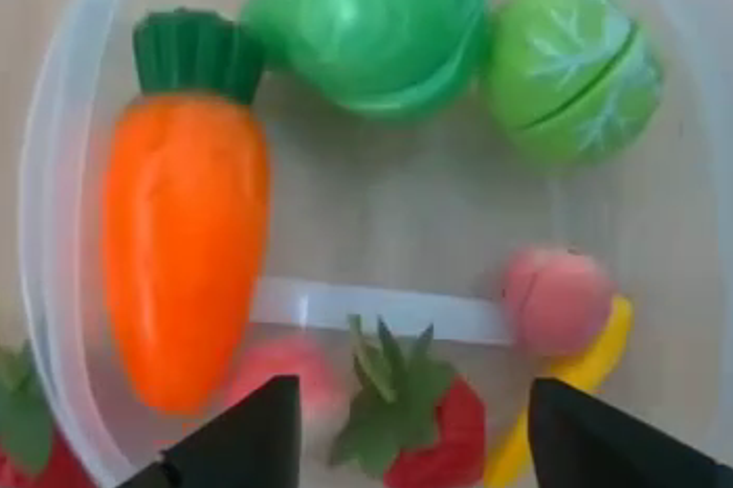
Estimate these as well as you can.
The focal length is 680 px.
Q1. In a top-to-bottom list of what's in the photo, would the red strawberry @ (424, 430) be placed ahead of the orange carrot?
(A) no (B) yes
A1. (A)

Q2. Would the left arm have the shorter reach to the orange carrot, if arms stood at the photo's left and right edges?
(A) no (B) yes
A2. (B)

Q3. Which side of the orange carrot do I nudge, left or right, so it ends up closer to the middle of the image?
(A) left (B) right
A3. (A)

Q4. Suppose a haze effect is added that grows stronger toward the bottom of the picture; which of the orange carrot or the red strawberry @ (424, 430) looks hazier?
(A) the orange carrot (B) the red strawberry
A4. (B)

